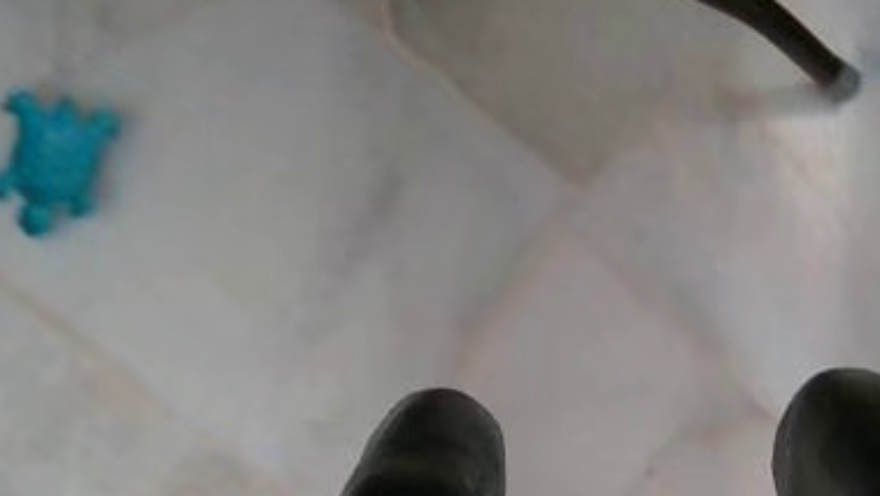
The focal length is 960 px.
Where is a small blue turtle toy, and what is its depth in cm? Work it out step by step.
Pixel: (59, 147)
Edge pixels: (38, 235), (65, 98)
Span in the image = sqrt((65 - 38)**2 + (235 - 98)**2) = 140 px
Actual span ~ 9.1 cm
Depth = focal length * actual span / span in the image = 960 * 9.1 / 140 = 62.4 cm
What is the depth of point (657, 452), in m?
0.664
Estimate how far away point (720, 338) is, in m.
0.674
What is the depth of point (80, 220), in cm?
62.9
